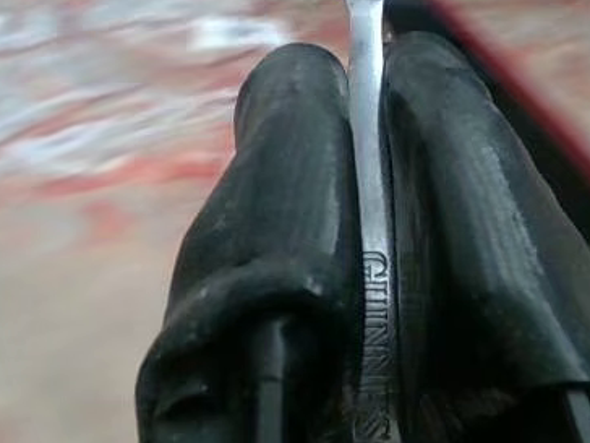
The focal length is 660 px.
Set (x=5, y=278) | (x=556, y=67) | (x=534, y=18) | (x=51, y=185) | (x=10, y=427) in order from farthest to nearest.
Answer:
(x=534, y=18)
(x=556, y=67)
(x=51, y=185)
(x=5, y=278)
(x=10, y=427)

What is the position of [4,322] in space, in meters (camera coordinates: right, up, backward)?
(-0.134, -0.046, -0.317)

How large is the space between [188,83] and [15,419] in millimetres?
348

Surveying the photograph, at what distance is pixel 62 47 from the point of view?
0.629 metres

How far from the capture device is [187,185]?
42.0cm

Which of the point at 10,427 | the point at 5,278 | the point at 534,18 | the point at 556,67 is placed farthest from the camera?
the point at 534,18

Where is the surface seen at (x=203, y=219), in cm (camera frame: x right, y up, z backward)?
(-1.0, 0.0, -7.0)

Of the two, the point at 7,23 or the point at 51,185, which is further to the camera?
the point at 7,23

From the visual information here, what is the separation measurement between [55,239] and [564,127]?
0.377 m

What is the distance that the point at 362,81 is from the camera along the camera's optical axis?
0.093 m

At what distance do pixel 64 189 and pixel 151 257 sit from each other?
0.310 feet

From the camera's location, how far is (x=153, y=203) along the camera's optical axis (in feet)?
1.318

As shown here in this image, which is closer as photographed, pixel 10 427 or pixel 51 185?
pixel 10 427

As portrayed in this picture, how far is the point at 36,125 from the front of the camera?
0.486m

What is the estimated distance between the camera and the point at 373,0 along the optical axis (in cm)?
10.5

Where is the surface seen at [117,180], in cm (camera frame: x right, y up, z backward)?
(-11.3, 2.6, -42.4)

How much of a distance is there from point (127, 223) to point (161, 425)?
0.328 m

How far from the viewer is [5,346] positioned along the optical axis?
304 millimetres

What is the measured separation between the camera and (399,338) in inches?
2.89

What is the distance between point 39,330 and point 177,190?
0.428ft

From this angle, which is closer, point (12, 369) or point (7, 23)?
point (12, 369)

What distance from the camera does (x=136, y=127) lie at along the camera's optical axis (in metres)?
0.488

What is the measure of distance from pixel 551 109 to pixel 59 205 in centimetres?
38.2
